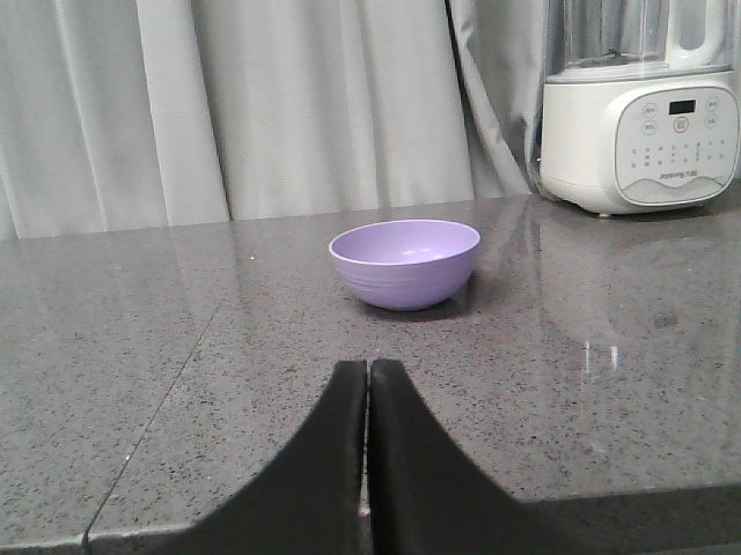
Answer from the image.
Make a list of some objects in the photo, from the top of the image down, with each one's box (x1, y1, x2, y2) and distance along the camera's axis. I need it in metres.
1. white blender: [540, 0, 740, 216], 0.661 m
2. white curtain: [0, 0, 548, 238], 0.856 m
3. purple bowl: [329, 220, 480, 311], 0.455 m

